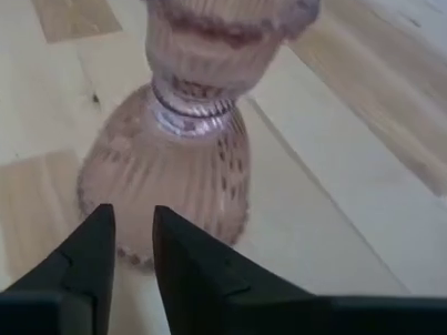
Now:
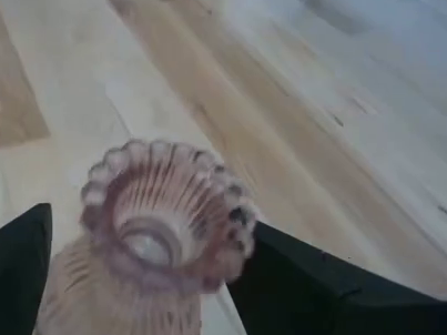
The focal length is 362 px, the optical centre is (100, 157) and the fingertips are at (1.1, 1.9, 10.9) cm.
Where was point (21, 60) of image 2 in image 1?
out of view
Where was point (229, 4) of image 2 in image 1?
out of view
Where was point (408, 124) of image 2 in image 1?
out of view
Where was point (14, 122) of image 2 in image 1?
[88, 19]
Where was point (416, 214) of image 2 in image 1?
out of view
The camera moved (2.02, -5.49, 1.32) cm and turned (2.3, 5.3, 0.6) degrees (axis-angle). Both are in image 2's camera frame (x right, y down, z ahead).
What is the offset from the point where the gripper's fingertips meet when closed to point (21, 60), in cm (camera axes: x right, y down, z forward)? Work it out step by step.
Same point in image 1: out of view, so can't triangulate
Depth by eye ≈ 23.9 cm
Right of the camera = (x − centre x) × depth ÷ focal length = (21 − 100) × 23.9 ÷ 362 = -5.2 cm
Down from the camera = (y − centre y) × depth ÷ focal length = (60 − 157) × 23.9 ÷ 362 = -6.4 cm
Offset = (right, down, depth) − fingertips = (-5.2, -6.4, 23.9) − (1.1, 1.9, 10.9) = (-6.3, -8.3, 13.0) cm
Would closing now pinch that exact spot? no
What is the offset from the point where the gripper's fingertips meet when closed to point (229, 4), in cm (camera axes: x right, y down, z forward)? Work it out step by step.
Same point in image 1: out of view, so can't triangulate
Depth by eye ≈ 30.7 cm
Right of the camera = (x − centre x) × depth ÷ focal length = (229 − 100) × 30.7 ÷ 362 = 10.9 cm
Down from the camera = (y − centre y) × depth ÷ focal length = (4 − 157) × 30.7 ÷ 362 = -13.0 cm
Offset = (right, down, depth) − fingertips = (10.9, -13.0, 30.7) − (1.1, 1.9, 10.9) = (9.8, -14.9, 19.8) cm
Would closing now pinch that exact spot? no
